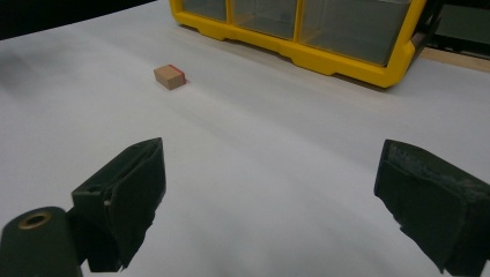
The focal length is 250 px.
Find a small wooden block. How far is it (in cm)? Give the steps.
Pixel: (169, 76)
Edge pixels: (159, 80), (183, 72)
Size in the image = sqrt((183 - 159)**2 + (80 - 72)**2) = 25 px
True size ~ 3.2 cm
Distance = focal length * true size / size in the image = 250 * 3.2 / 25 = 32.0 cm
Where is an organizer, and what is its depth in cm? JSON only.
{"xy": [342, 37], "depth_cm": 28.9}
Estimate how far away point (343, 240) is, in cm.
16.0
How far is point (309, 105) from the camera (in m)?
0.273
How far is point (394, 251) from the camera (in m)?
0.154
